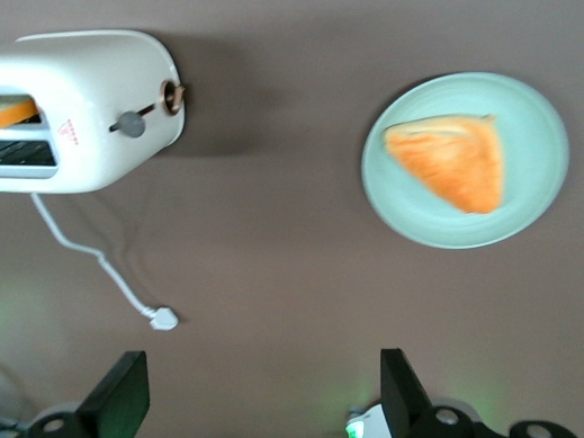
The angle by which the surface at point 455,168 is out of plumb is 86 degrees.
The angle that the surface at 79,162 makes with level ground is 10 degrees.
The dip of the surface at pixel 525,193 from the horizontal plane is 9 degrees.
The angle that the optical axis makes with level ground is 57 degrees.
